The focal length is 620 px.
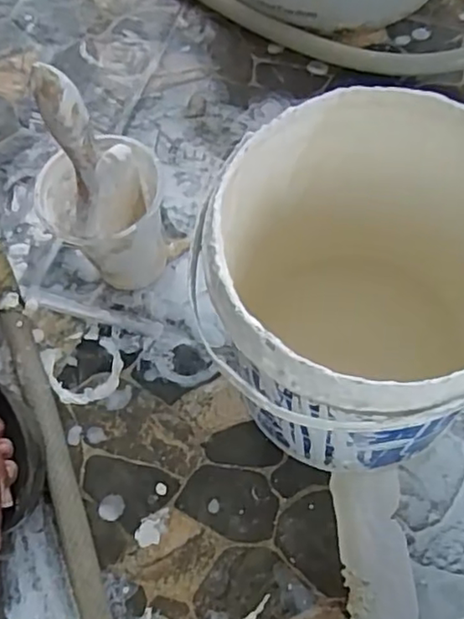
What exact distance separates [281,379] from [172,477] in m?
0.194

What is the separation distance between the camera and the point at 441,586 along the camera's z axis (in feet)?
1.308

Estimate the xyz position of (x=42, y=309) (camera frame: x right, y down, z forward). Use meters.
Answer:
(-0.150, 0.003, 0.522)

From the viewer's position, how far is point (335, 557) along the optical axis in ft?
1.355

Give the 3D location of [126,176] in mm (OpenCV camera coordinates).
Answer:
(-70, -91, 450)

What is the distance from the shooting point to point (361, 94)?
0.348 m

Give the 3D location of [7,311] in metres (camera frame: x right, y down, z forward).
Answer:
(-0.170, 0.004, 0.503)

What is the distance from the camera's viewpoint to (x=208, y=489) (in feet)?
1.459

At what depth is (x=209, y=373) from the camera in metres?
0.485

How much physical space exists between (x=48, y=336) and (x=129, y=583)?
0.201m

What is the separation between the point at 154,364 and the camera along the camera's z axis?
19.41 inches

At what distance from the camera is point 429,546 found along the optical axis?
0.411 meters

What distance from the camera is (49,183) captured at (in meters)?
0.458

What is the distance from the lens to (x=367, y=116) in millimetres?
359
